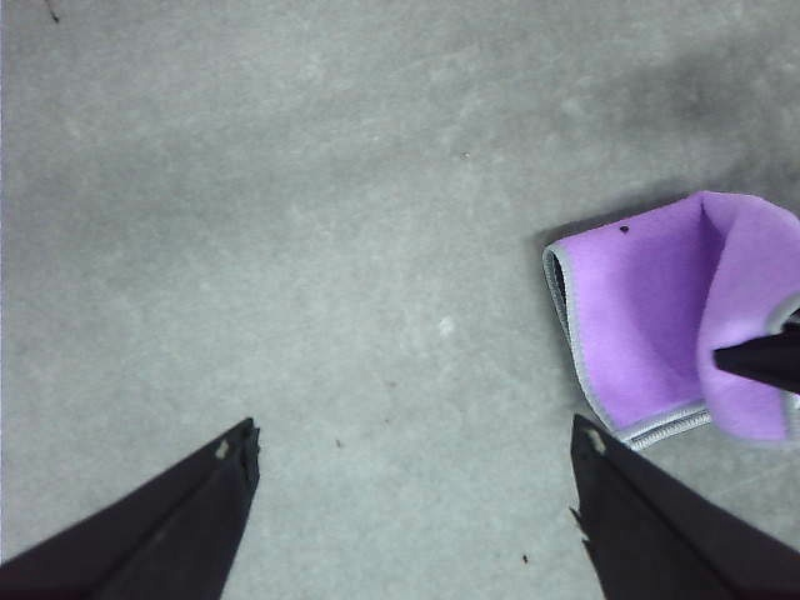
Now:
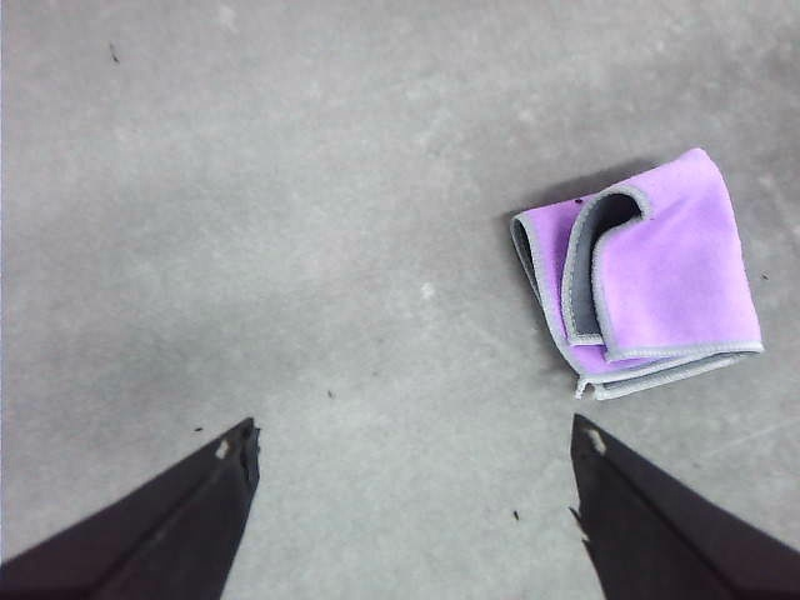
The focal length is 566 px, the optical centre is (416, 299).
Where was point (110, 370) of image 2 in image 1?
[95, 424]
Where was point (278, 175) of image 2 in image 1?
[273, 184]
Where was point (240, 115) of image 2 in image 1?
[222, 101]
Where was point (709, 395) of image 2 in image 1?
[728, 435]
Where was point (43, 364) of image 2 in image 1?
[17, 418]
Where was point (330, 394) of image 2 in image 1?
[339, 443]
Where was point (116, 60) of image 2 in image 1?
[56, 18]
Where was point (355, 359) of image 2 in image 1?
[366, 405]
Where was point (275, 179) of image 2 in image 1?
[270, 189]
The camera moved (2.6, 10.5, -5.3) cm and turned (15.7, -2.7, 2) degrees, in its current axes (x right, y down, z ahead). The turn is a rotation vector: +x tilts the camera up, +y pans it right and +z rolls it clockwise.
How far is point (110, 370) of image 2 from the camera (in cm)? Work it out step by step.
Same point in image 1: (95, 424)
Lens distortion: small
Corrected for the turn = (95, 424) rotated by (-15.7, 2.7, -2) degrees = (105, 608)
Parallax in y = 608 - 370 = 238 px
Pixels from centre = 608 - 299 = 309 px
Depth = (focal length * move down - pixels from centre * move ahead) / parallax = (566 * 10.5 - 309 * (-5.3)) / 238 = (5943 - (-1637.7)) / 238 = 7580.7 / 238 = 31.9 cm
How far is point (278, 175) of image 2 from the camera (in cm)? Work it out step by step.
Same point in image 1: (273, 184)
Lens distortion: small
Corrected for the turn = (273, 184) rotated by (-15.7, 2.7, -2) degrees = (302, 346)
Parallax in y = 346 - 175 = 171 px
Pixels from centre = 346 - 299 = 47 px
Depth = (focal length * move down - pixels from centre * move ahead) / parallax = (566 * 10.5 - 47 * (-5.3)) / 171 = (5943 - (-249.1)) / 171 = 6192.1 / 171 = 36.2 cm
